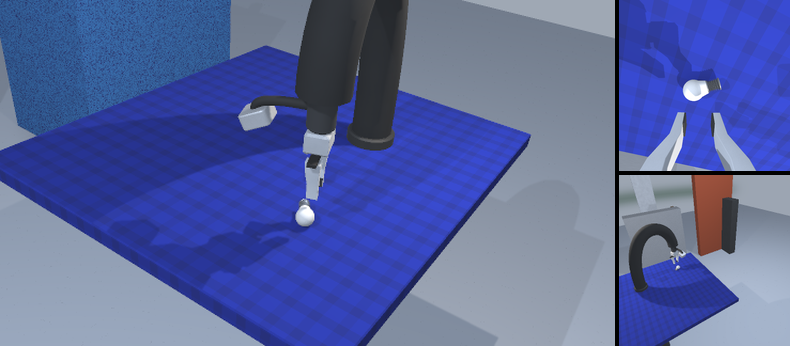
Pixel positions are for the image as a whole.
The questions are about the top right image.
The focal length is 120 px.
How far does the hand need to go straight ahead to be even with the bulb seen at (x=700, y=88)?
=> 0.035 m.
Horizontal and vertical move so the jaws point at the bulb seen at (x=700, y=88)?
=> Right: 0.001 m, up: 0.016 m.
